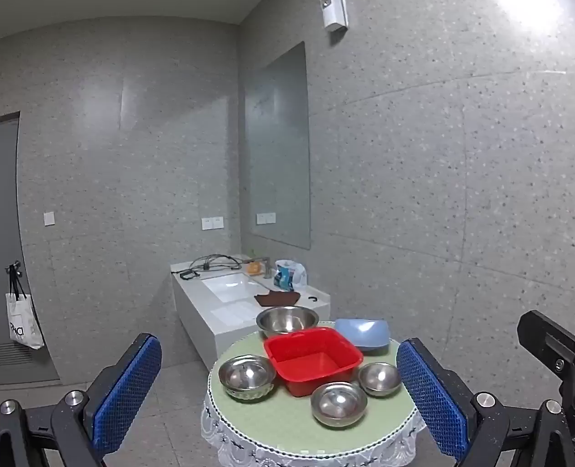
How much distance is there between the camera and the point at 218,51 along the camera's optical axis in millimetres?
1991

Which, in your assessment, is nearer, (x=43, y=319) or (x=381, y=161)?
(x=381, y=161)

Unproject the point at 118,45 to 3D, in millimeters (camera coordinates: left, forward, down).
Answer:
(1268, 1550, -1501)

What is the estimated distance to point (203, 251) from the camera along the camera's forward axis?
2157 mm

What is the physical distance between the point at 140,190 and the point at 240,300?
1119 mm

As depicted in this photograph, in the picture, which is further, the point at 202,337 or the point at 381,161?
the point at 202,337

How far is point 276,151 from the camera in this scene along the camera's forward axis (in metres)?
1.712

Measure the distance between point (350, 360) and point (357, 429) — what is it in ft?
0.706

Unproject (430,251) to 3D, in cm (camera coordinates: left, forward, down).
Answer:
(-49.0, 88.8, 5.4)

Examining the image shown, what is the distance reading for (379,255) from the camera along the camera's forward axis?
109.8cm

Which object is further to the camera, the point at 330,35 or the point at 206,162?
the point at 206,162

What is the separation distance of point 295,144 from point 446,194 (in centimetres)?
92.3

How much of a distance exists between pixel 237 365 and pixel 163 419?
1306 mm

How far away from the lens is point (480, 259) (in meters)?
0.723

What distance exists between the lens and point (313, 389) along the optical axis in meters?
0.608

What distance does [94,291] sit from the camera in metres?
1.702

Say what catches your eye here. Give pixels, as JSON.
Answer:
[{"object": "wall", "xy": [527, 7]}]

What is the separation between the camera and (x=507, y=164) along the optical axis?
2.008 feet
